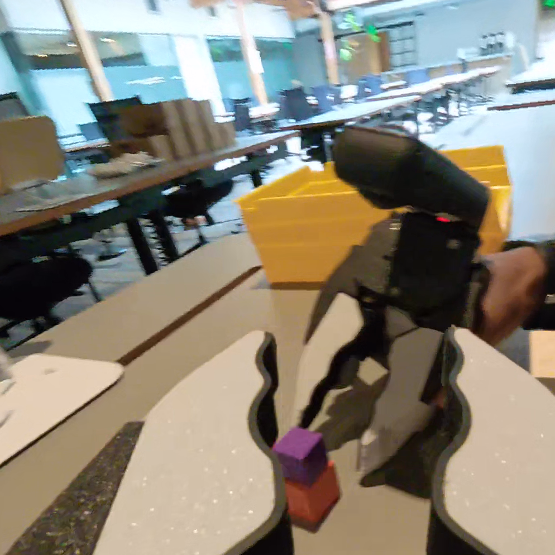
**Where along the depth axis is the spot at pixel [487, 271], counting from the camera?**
Somewhere near 24.3 centimetres.

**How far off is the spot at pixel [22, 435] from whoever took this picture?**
I'd say 37.3 centimetres.

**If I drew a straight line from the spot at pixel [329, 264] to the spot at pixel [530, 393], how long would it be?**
Just about 44.4 centimetres.

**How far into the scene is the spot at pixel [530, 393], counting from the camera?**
The camera is 8.9 centimetres from the spot at pixel [530, 393].

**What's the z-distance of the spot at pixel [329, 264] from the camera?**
Roughly 53.1 centimetres.

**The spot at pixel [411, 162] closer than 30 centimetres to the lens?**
Yes

